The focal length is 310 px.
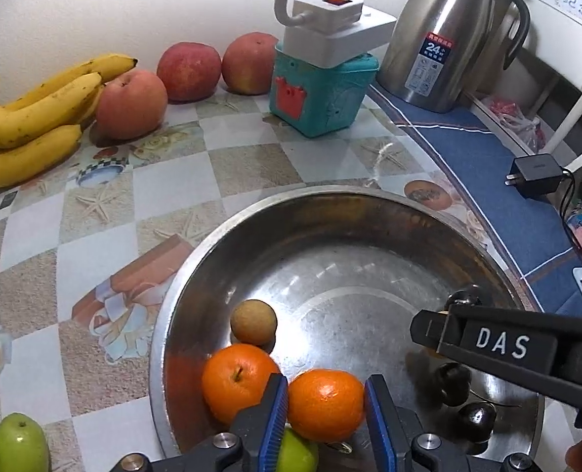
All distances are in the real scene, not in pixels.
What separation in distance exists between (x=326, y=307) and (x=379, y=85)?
0.38 m

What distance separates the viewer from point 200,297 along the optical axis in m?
0.16

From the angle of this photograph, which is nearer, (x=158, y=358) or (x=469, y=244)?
(x=158, y=358)

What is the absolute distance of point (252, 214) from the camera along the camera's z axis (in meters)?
0.18

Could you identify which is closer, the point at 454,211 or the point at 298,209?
the point at 298,209

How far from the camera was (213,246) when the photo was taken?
166 millimetres

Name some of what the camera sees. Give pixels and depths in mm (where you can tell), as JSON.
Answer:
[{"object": "steel bowl", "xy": [419, 212], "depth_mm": 206}, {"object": "green apple", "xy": [295, 465], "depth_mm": 101}, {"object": "green fruit", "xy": [22, 458]}, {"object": "steel kettle", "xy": [444, 40]}, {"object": "teal box", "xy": [323, 91], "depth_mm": 251}, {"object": "charger", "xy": [538, 174], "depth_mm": 292}]

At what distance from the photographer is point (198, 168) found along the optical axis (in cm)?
24.7

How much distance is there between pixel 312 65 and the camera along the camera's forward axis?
0.759ft

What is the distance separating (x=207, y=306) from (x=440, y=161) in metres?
0.29

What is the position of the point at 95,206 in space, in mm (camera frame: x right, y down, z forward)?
(-155, -31, 213)

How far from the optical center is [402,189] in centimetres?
26.7

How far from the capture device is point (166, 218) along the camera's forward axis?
213 millimetres

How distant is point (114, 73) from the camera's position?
26.0cm

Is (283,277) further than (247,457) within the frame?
Yes

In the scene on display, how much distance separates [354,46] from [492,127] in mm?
355

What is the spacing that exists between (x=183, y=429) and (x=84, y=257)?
14.1 cm

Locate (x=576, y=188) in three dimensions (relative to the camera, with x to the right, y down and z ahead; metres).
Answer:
(0.407, -0.100, 0.311)
